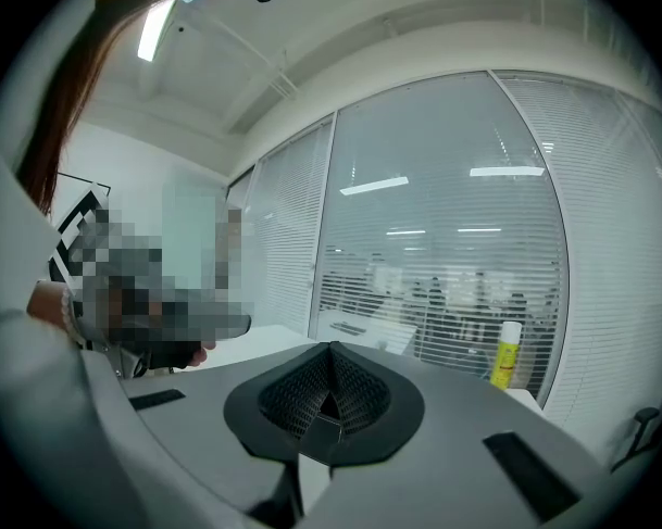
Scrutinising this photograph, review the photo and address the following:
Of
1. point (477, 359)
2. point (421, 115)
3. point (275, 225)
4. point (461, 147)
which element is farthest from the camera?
point (275, 225)

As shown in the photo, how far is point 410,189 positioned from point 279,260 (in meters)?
0.856

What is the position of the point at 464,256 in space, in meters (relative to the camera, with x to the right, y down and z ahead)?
(0.469, -0.023, 0.479)

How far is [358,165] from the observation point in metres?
0.804

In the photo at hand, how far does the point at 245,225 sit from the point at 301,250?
90.4cm

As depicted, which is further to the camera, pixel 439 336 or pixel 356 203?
pixel 356 203

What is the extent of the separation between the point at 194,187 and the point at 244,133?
1357mm

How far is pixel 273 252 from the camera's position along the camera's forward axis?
111.7cm

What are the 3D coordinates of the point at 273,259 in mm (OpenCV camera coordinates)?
(-397, -36, 1100)

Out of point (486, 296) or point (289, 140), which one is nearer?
point (486, 296)

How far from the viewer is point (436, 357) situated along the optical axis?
48.7 centimetres

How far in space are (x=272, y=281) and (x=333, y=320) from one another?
1.746 ft

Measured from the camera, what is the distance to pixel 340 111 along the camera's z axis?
3.140 feet

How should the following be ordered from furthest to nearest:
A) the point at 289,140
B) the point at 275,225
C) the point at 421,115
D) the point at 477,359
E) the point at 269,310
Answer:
the point at 289,140
the point at 275,225
the point at 269,310
the point at 421,115
the point at 477,359

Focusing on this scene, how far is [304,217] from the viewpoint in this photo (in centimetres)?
97.5

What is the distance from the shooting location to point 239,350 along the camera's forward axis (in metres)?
0.542

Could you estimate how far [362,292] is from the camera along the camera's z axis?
27.52 inches

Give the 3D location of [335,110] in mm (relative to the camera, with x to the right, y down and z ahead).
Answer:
(24, -1183, 971)

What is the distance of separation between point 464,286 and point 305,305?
72.3 centimetres

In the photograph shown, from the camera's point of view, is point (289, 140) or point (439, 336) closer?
point (439, 336)

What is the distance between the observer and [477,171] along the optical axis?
458mm

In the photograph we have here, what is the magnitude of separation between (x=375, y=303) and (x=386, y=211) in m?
0.404

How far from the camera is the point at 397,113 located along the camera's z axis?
0.693m
